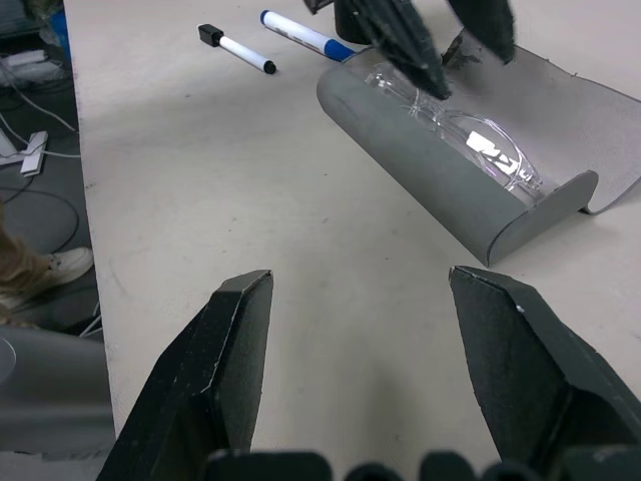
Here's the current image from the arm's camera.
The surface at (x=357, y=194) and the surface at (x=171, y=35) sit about 217 millimetres from each other.
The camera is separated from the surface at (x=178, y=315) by 139 millimetres.
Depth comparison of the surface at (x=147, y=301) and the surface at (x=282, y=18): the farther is the surface at (x=282, y=18).
